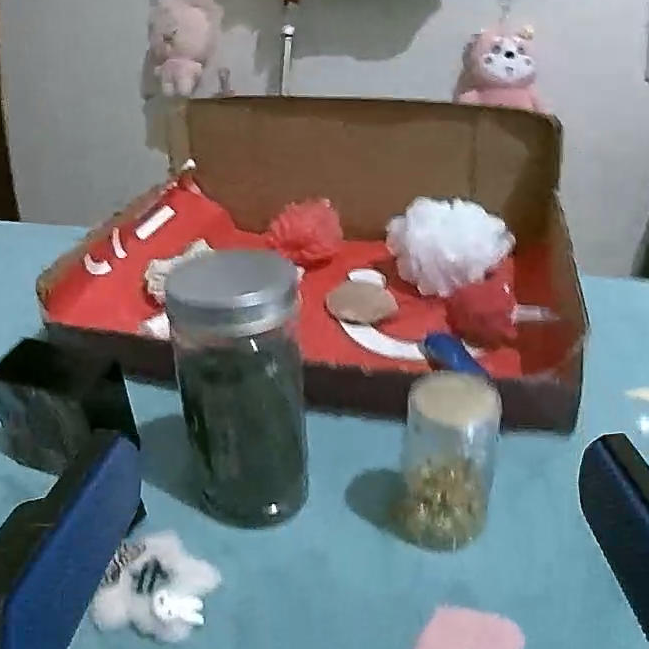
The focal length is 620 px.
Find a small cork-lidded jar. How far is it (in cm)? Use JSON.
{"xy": [449, 458], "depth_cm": 24.9}
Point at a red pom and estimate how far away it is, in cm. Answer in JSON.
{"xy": [302, 232], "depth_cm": 51.4}
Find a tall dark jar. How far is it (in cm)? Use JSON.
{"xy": [239, 383], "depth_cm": 24.6}
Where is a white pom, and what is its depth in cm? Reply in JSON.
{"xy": [449, 242], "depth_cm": 47.8}
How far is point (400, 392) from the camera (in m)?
0.347
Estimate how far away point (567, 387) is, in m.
0.322
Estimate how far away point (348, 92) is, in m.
1.402
